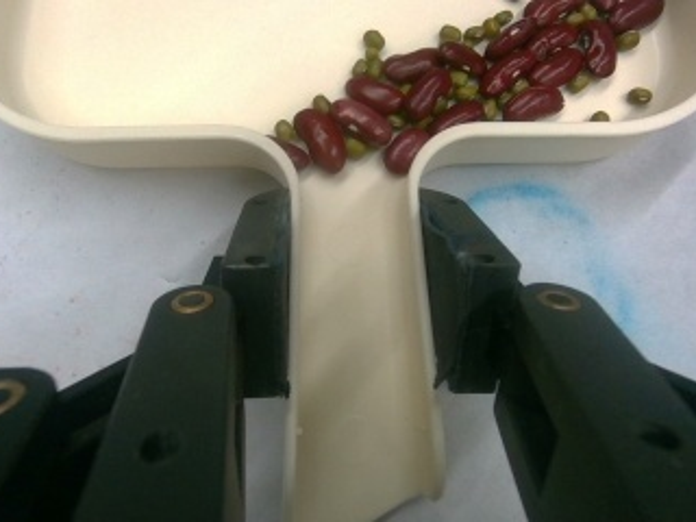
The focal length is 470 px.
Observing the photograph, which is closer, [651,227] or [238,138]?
[238,138]

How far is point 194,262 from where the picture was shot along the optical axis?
110 millimetres

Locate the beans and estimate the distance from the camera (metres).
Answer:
[457,83], 0.112 metres

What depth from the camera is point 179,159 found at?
0.326ft

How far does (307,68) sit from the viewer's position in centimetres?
11.9

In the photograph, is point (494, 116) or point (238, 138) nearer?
point (238, 138)

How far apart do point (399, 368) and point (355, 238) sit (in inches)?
1.16

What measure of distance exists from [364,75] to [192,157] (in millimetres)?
46

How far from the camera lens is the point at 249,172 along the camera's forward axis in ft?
0.35

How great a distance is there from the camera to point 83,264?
109mm

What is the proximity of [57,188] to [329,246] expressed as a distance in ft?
0.23

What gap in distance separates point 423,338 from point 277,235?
3.7 cm

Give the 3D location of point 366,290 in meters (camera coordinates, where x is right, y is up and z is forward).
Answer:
(0.004, -0.006, 0.103)

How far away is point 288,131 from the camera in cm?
10.7

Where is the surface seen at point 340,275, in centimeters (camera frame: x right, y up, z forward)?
(-0.2, -0.3, 10.3)

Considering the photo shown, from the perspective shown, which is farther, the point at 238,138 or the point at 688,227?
the point at 688,227

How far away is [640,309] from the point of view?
111 mm

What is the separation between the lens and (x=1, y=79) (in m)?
0.10
